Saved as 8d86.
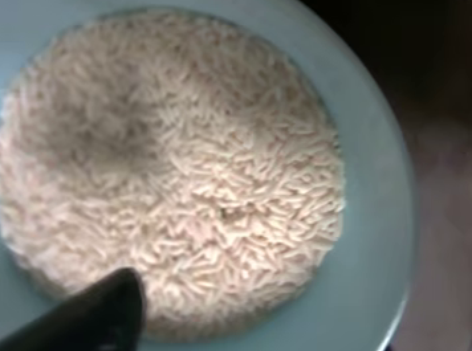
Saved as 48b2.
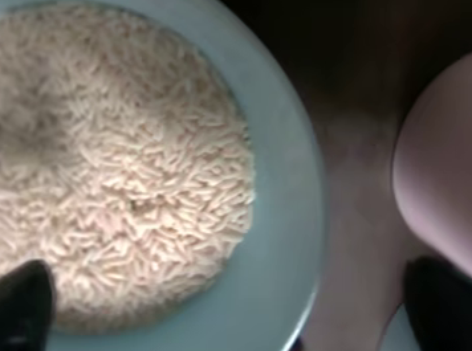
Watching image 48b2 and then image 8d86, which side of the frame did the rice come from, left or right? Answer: left
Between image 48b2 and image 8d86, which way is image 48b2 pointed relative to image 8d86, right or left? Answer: right
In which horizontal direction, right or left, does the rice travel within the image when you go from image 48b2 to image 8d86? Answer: right
